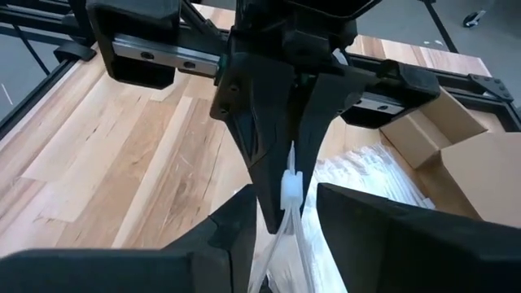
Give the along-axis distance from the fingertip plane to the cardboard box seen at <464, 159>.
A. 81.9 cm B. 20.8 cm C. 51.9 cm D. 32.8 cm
B
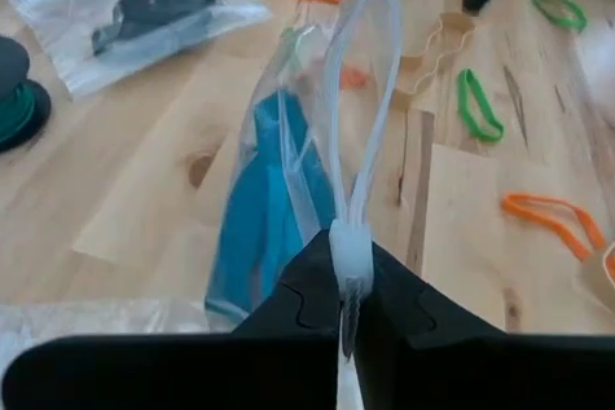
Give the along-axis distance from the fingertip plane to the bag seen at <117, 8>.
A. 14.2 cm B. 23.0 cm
B
